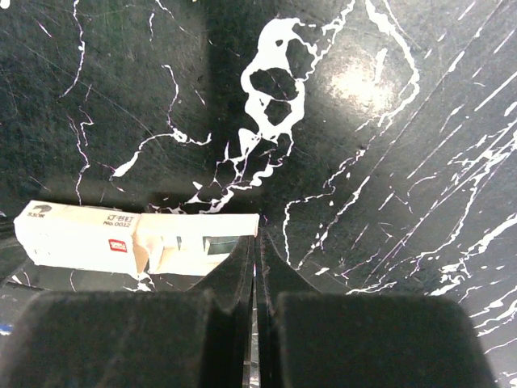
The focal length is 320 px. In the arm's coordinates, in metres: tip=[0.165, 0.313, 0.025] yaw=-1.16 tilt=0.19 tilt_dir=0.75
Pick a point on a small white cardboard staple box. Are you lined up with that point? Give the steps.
Small white cardboard staple box: pixel (81, 238)
Spot straight below the gripper: (257, 222)
Error right in the picture ≈ -0.077 m
Error up in the picture ≈ 0.005 m (measured parallel to the ground, though from here the point appears below the landing spot)
Picture right, in the arm's axes = (cos(yaw), sin(yaw)) = (cos(-1.16), sin(-1.16)) = (0.399, -0.917)
Picture up, in the arm's axes = (-sin(yaw), cos(yaw)) = (0.917, 0.399)
Move = error right × picture right + error up × picture up = -0.077 × (0.399, -0.917) + 0.005 × (0.917, 0.399) = (-0.026, 0.073) m
Target = tip + move = (0.165, 0.313) + (-0.026, 0.073) = (0.139, 0.386) m
Length of the move = √((-0.026)² + 0.073²) = 0.077 m
Lined up (within 0.02 m)? 0.077 ≥ 0.02, so no
